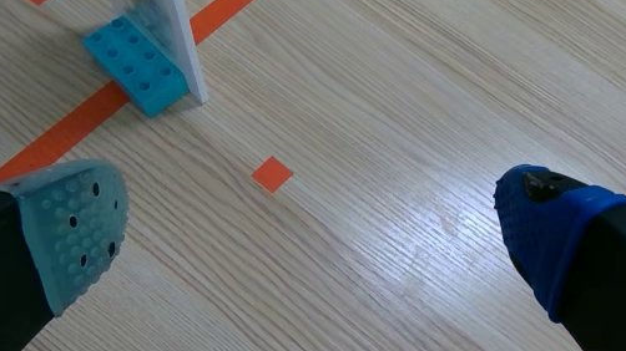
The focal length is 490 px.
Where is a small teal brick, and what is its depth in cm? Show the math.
Pixel: (154, 84)
Endpoints: (103, 28), (171, 103)
Span in pixels = √((171 − 103)² + (103 − 28)²) = 101 px
Real span ≈ 6.6 cm
Depth = focal length × real span / span in pixels = 490 × 6.6 / 101 = 32.0 cm
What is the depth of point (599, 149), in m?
0.375
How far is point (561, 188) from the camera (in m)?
0.093
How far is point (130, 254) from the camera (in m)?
0.284
